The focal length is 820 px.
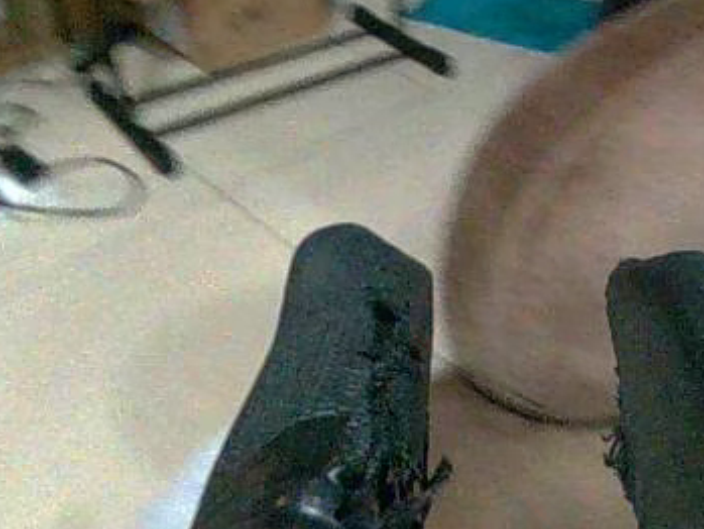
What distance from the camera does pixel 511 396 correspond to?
53.7 cm

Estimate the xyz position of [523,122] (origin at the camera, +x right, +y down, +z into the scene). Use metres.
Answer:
(0.114, -0.094, 0.528)

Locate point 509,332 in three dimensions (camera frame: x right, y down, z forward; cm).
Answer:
(10.4, 4.4, 53.4)

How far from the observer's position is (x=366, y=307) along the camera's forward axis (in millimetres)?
78

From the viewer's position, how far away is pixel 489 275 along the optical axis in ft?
1.732

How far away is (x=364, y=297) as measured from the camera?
8.0cm

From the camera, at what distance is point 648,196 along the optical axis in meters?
0.499

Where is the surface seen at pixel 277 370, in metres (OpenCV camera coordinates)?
(-0.006, 0.009, 0.072)

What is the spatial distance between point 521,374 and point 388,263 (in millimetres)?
471

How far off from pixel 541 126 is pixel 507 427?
0.200 m

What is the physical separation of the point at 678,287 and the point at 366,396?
0.119ft

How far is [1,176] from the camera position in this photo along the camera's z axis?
4.501 feet

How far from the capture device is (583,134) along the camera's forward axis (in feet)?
1.635

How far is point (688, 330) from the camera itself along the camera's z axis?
7.5cm

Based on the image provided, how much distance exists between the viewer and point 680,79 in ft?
1.588

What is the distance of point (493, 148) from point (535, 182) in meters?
0.046
